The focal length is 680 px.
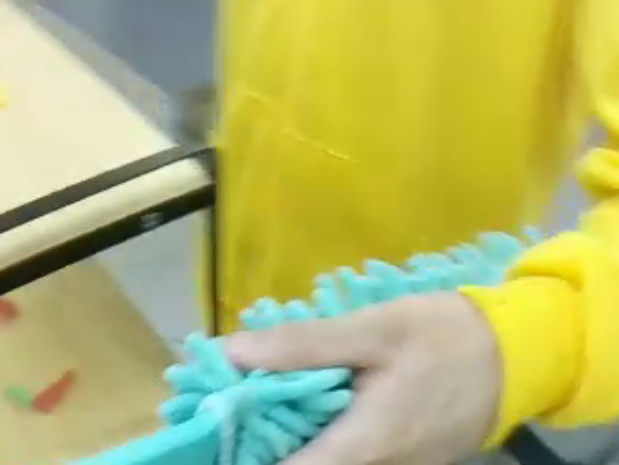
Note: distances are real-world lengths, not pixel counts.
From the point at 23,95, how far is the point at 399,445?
289 mm

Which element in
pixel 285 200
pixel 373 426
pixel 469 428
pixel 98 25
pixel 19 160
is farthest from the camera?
pixel 98 25

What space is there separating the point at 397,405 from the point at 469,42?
0.327 metres

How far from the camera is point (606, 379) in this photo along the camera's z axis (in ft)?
1.058

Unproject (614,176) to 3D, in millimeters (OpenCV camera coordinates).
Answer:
(186, -38, 389)

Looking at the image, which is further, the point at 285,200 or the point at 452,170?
the point at 285,200

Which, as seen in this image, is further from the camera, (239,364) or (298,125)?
(298,125)

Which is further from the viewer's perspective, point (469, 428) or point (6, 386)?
point (6, 386)

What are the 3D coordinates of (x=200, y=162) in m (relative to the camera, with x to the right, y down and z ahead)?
(-0.051, -0.033, 0.320)

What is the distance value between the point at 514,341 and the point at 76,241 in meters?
0.198

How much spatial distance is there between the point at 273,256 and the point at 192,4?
10.484 feet

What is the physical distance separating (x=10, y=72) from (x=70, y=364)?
20.5 centimetres

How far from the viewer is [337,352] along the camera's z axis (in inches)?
10.36

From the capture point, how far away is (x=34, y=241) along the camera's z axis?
0.277 metres

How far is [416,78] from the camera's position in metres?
0.529

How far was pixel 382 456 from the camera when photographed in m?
0.259

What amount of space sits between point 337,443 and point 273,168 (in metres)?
0.426

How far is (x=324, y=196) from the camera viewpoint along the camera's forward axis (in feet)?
2.068

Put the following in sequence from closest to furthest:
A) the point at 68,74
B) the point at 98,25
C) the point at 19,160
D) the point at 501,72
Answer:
the point at 19,160 → the point at 68,74 → the point at 501,72 → the point at 98,25

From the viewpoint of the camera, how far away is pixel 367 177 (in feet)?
1.965

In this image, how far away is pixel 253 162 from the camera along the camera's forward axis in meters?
0.671

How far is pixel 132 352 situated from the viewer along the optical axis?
1.517 ft

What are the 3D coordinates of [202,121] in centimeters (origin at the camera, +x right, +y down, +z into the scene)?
(-39.0, -41.5, 247.9)
